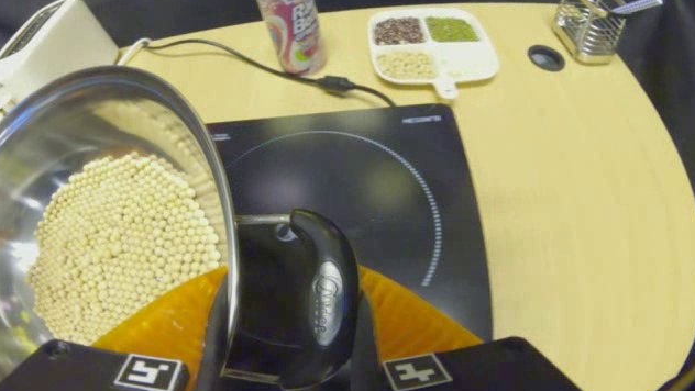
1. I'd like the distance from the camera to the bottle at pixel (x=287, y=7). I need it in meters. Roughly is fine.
0.32
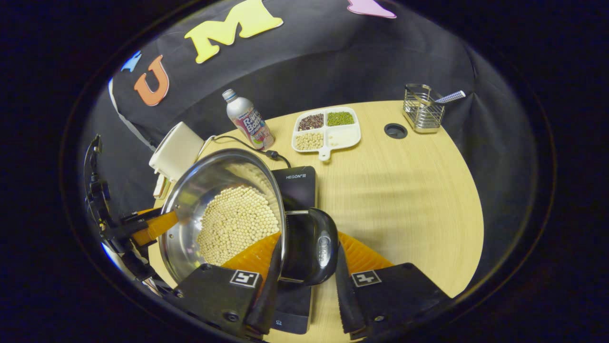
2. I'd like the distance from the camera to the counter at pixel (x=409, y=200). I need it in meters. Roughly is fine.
0.19
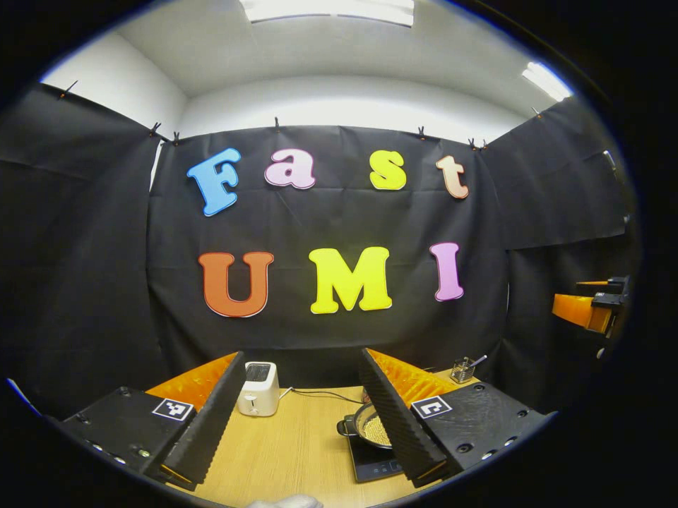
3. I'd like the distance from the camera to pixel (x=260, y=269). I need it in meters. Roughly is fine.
0.81
